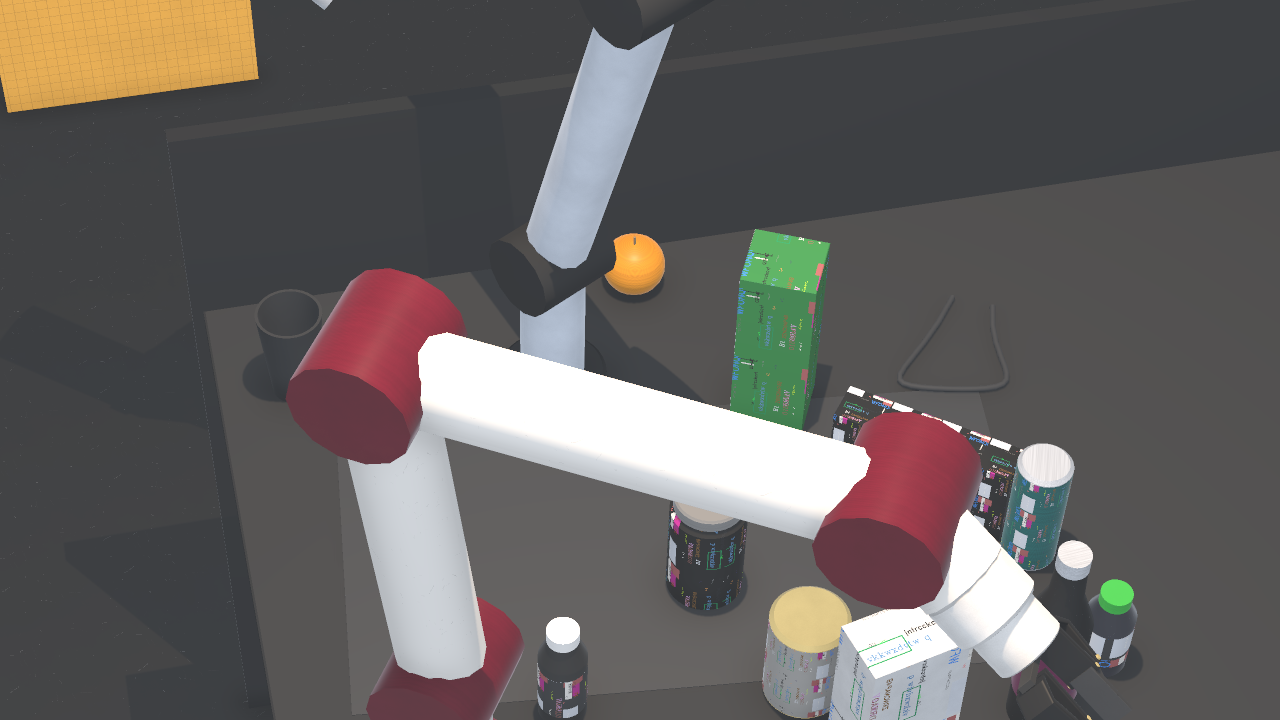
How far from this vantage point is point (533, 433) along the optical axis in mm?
1952

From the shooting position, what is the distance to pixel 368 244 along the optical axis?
113.97 inches

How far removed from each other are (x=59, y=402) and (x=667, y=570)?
155.3cm

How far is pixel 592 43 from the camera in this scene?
7.397 feet

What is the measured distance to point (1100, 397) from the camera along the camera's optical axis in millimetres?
2718

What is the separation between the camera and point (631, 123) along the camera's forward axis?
232.7cm

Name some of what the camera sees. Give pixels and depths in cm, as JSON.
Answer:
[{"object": "cup", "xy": [287, 333], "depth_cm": 267.7}, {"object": "can", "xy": [803, 650], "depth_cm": 236.4}]

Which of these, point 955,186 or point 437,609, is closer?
point 437,609

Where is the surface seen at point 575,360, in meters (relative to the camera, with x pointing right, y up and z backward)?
(-0.064, 0.000, -2.636)

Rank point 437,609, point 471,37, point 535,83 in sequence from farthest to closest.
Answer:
point 471,37 → point 535,83 → point 437,609

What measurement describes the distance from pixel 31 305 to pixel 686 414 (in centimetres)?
218.7

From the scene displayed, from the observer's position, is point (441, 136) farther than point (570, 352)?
Yes

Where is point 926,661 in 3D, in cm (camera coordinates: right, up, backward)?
(24.5, -25.8, -229.0)

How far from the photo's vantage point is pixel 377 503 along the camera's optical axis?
6.724 feet

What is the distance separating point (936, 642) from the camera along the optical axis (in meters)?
2.30

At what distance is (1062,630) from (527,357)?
0.46m

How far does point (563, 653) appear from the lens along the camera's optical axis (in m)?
2.36

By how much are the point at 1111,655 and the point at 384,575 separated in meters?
0.73
